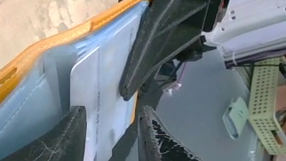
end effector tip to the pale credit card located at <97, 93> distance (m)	0.015
